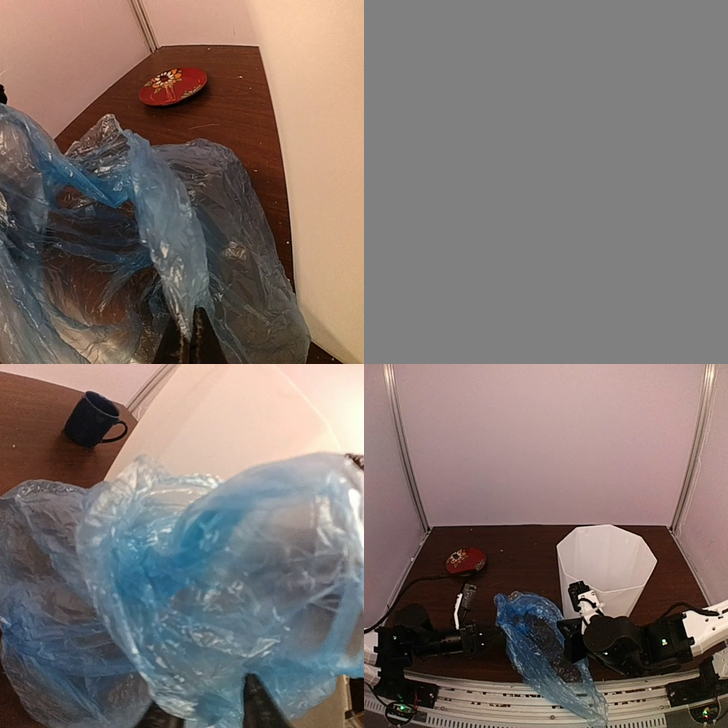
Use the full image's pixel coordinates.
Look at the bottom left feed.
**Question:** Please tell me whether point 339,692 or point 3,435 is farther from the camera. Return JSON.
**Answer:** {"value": "point 339,692"}

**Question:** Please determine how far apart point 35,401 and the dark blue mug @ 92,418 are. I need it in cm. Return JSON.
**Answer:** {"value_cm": 16.5}

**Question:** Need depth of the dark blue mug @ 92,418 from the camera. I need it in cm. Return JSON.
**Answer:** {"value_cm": 41.6}

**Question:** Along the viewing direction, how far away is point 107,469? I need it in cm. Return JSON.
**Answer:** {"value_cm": 47.5}

